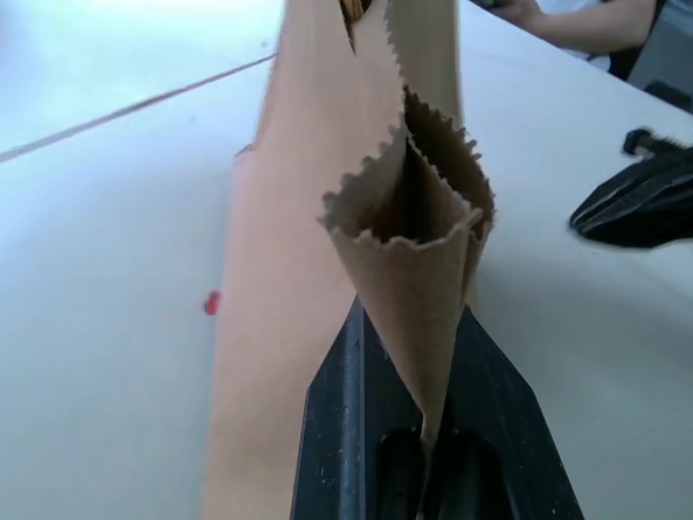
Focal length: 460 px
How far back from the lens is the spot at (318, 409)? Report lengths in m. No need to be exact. Roughly 0.06 m.
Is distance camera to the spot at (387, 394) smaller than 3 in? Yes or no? yes
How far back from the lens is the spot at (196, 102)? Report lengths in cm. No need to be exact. Its depth is about 30 cm.
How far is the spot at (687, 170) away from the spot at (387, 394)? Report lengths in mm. I'd say 163 mm.
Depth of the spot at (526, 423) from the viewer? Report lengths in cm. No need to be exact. The spot at (526, 423) sits about 6 cm away.
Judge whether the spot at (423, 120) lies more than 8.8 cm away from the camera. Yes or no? no
